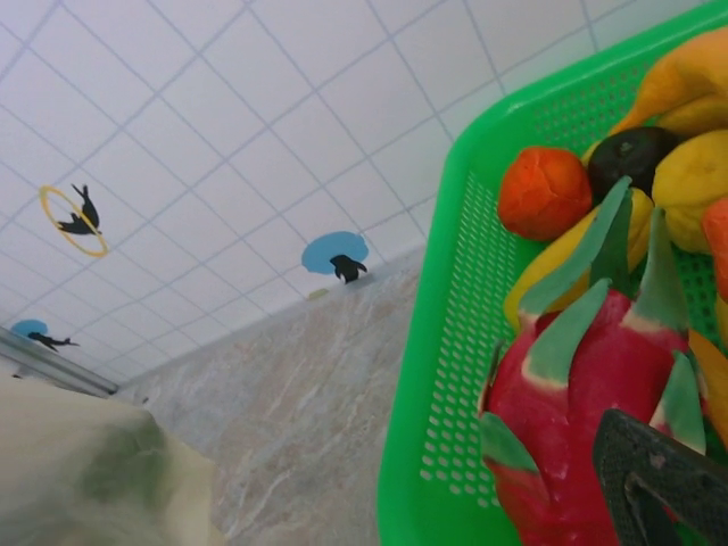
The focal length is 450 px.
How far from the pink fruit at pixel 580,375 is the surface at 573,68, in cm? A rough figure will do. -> 27 cm
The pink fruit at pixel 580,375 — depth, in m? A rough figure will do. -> 0.19 m
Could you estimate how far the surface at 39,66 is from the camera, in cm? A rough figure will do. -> 40 cm
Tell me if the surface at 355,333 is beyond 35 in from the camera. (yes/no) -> No
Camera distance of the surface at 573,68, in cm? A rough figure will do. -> 34 cm
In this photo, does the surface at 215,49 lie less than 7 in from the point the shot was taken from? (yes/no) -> No
